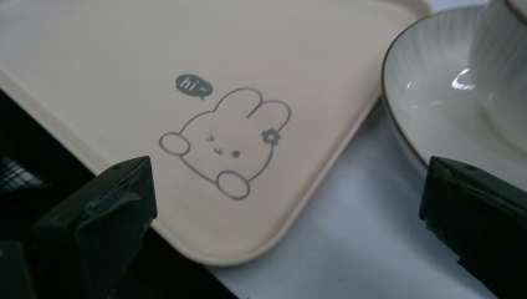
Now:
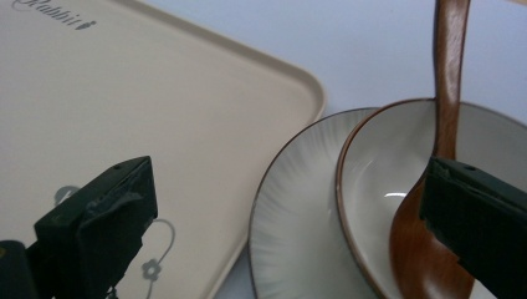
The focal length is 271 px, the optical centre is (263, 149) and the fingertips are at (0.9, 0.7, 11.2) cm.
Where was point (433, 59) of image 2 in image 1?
out of view
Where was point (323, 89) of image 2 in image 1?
[428, 6]
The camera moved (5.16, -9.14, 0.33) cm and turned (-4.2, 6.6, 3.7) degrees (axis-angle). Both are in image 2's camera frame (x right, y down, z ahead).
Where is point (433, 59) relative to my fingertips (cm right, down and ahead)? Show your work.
Match in image 1: out of view, so can't triangulate
Estimated depth ≈ 13.9 cm
Right of the camera = (x - centre x) × depth / focal length = (433 - 263) × 13.9 / 271 = 8.7 cm
Down from the camera = (y - centre y) × depth / focal length = (59 - 149) × 13.9 / 271 = -4.6 cm
Offset = (right, down, depth) - fingertips = (8.7, -4.6, 13.9) - (0.9, 0.7, 11.2) = (7.8, -5.3, 2.7) cm
Between the fingers? no
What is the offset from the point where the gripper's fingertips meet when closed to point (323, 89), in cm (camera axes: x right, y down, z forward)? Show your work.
Match in image 1: (428, 6)
Lens distortion: small
With the camera's turn undone = (428, 6) rotated by (4.2, -6.6, -3.7) degrees = (384, -20)
Shift in y = -20 - 89 = -109 px
Pixels from centre = -20 - 149 = -169 px
Depth = (focal length × move down - pixels from centre × move ahead) / shift = (271 × (-9.14) - (-169) × 0.33) / (-109) = (-2476.94 - (-55.77)) / (-109) = -2421.17 / (-109) = 22.2 cm
Right of the camera = (x - centre x) × depth / focal length = (323 - 263) × 22.2 / 271 = 4.9 cm
Down from the camera = (y - centre y) × depth / focal length = (89 - 149) × 22.2 / 271 = -4.9 cm
Offset = (right, down, depth) - fingertips = (4.9, -4.9, 22.2) - (0.9, 0.7, 11.2) = (4.0, -5.6, 11.0) cm
Between the fingers? no
